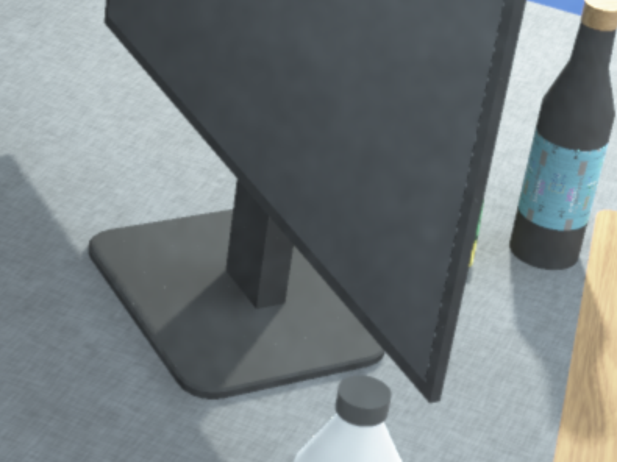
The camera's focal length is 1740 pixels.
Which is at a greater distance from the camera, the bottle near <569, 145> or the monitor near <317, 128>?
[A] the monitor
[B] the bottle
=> [B] the bottle
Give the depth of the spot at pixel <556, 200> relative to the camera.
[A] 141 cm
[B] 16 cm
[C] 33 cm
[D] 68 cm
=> [A] 141 cm
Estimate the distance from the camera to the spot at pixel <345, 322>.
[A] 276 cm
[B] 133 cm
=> [B] 133 cm
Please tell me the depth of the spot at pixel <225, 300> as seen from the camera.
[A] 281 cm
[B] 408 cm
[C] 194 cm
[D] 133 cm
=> [D] 133 cm
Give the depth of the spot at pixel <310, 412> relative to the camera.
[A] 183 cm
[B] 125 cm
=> [B] 125 cm
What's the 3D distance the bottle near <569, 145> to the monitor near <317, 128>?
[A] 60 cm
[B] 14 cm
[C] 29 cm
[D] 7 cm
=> [C] 29 cm
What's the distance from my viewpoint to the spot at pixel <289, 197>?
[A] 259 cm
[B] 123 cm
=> [B] 123 cm
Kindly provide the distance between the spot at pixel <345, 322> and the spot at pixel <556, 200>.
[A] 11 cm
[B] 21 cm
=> [B] 21 cm
